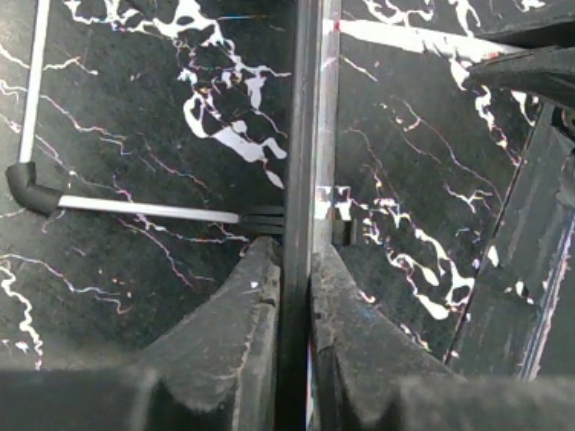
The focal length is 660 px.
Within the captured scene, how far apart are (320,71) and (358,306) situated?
0.052 m

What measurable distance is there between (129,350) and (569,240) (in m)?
0.335

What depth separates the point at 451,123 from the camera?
425mm

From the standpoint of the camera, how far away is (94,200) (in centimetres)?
29.1

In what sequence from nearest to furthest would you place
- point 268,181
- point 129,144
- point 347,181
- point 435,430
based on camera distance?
1. point 435,430
2. point 129,144
3. point 268,181
4. point 347,181

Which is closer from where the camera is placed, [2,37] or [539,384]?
[539,384]

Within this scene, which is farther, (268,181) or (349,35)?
(349,35)

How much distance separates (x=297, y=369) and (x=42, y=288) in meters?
0.189

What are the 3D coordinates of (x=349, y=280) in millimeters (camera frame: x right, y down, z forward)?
(11, 11, 114)

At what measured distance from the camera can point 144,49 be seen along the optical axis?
12.29 inches

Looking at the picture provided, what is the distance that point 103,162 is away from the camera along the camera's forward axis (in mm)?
296

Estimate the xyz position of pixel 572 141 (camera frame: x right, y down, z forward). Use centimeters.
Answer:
(21.8, -5.7, 49.7)

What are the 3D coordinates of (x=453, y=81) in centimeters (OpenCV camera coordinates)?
(11.0, -8.9, 43.1)

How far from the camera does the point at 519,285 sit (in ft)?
1.454

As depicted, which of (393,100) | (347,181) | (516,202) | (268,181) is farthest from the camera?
(516,202)

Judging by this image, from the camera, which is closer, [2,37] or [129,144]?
[2,37]

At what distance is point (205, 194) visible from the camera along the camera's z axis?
0.322 metres

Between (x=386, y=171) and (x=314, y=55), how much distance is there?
0.868 ft

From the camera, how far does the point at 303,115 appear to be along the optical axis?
128mm

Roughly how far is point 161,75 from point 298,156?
0.678 ft

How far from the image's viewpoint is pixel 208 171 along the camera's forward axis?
32.4 cm

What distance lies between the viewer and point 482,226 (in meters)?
0.430

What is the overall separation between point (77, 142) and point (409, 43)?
0.222 metres
